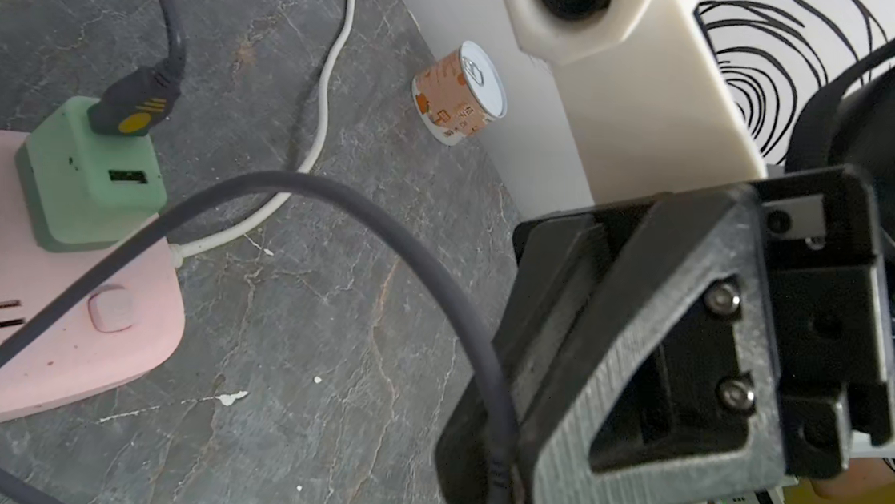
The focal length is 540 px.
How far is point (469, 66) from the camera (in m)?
0.509
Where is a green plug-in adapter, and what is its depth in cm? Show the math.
Pixel: (94, 191)
Opposite edges: (23, 189), (154, 155)
Size in pixels = √((154 − 23)² + (189 − 155)²) = 135 px
True size ≈ 4.8 cm
Distance = focal length × true size / size in pixels = 540 × 4.8 / 135 = 19.2 cm
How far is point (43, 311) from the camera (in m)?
0.190
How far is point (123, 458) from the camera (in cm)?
22.7
